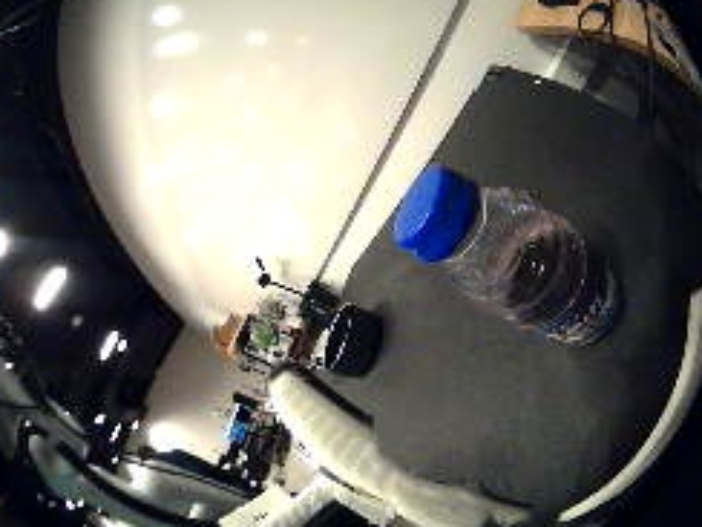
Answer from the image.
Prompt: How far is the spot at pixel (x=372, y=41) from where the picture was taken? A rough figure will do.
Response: The camera is 43 centimeters from the spot at pixel (x=372, y=41).

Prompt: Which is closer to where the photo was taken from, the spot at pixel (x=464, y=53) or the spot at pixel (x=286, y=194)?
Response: That would be the spot at pixel (x=464, y=53).

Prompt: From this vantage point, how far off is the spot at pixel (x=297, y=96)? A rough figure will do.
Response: I'd estimate 61 centimeters.

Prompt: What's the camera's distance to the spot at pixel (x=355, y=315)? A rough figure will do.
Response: Approximately 53 centimeters.

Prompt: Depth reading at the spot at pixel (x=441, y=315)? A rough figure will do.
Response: 36 centimeters.

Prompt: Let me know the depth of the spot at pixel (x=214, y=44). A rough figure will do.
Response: The spot at pixel (x=214, y=44) sits about 46 centimeters away.

